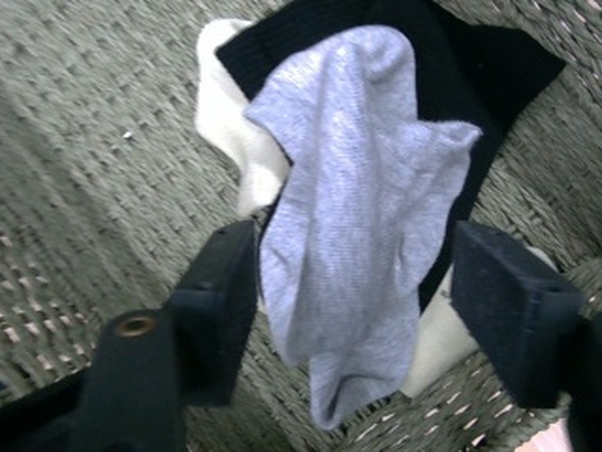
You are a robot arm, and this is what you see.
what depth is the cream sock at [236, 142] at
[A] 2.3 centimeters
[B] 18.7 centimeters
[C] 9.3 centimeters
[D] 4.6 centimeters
B

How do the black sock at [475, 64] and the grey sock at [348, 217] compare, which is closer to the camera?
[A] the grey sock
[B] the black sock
A

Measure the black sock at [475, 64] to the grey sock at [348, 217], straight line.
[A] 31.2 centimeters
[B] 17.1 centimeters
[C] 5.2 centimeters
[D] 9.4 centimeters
D

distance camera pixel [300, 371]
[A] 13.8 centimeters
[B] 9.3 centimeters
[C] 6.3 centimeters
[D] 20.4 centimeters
D

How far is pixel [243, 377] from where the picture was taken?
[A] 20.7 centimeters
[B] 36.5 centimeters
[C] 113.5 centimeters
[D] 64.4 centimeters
A

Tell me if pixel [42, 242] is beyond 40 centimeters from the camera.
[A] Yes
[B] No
B

